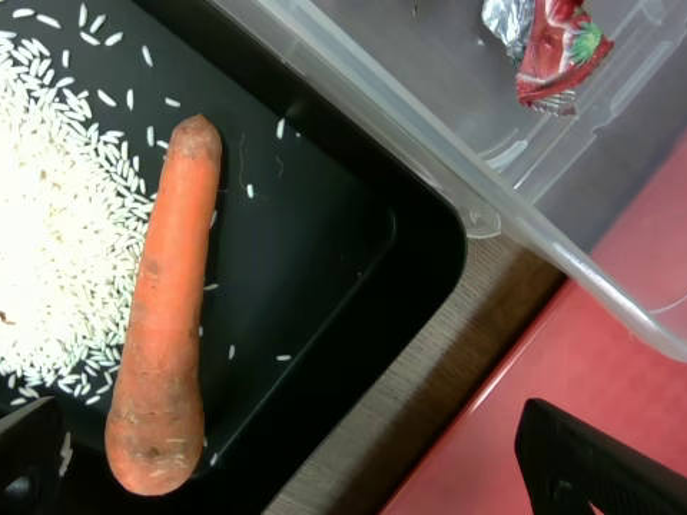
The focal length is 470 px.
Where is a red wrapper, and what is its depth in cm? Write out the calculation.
Pixel: (570, 45)
Opposite edges: (528, 47), (599, 63)
Size in the image = √((599 − 528)² + (63 − 47)²) = 73 px
True size ≈ 2.3 cm
Distance from the camera = focal length × true size / size in the image = 470 × 2.3 / 73 = 14.8 cm
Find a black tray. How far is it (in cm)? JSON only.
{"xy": [338, 251], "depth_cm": 19.7}
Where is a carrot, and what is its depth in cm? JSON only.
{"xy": [153, 435], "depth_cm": 17.0}
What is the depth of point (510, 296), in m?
0.23
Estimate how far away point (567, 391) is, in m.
0.25
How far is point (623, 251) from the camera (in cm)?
22.1
